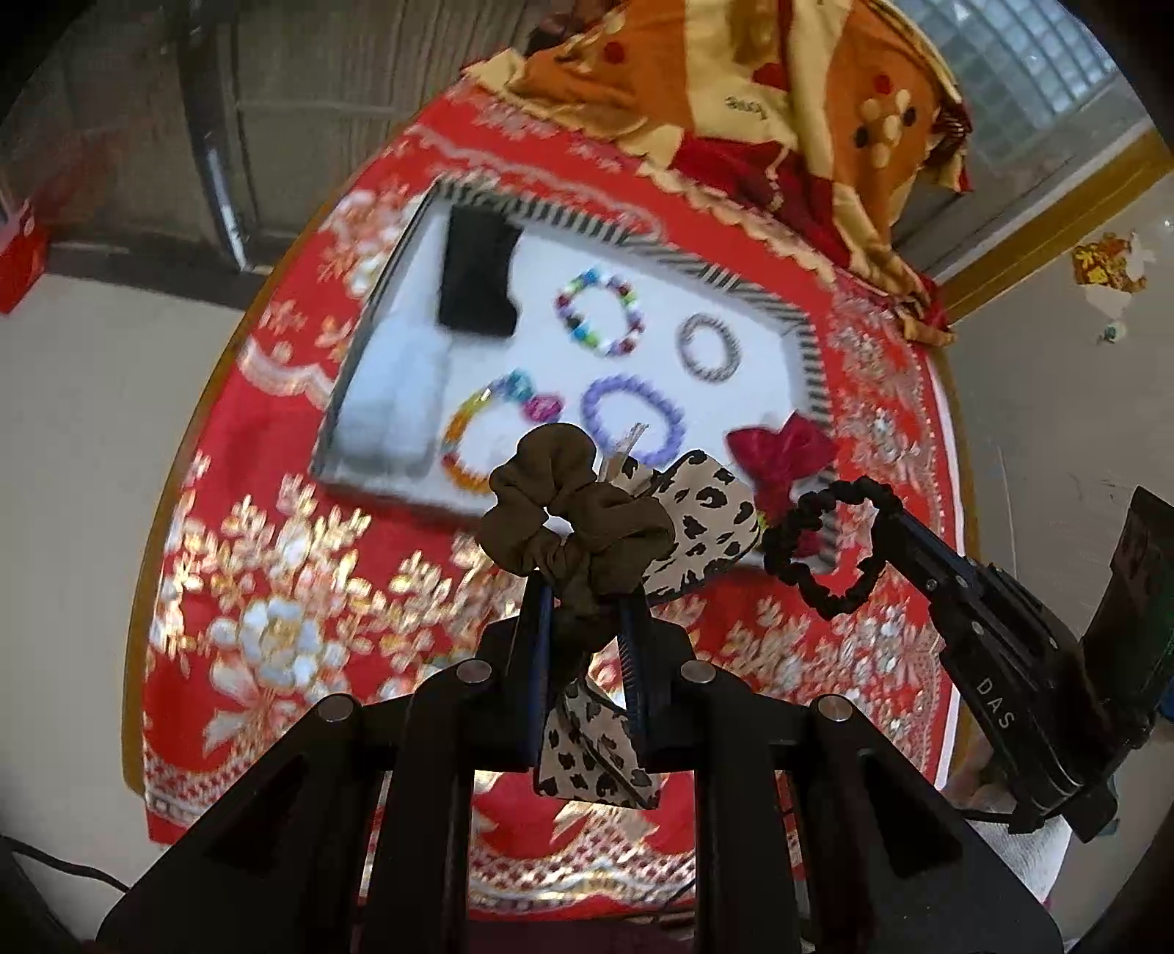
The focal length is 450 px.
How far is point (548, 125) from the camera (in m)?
0.374
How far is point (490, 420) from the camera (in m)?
0.259
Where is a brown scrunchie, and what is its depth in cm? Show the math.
Location: (609, 551)
Opposite edges: (500, 466), (630, 591)
Size in pixels = √((630 - 500)² + (591 - 466)²) = 180 px
Physical size ≈ 4.8 cm
Distance from the camera = focal length · physical size / size in pixels = 450 · 4.8 / 180 = 12.0 cm
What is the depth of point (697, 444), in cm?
30.6
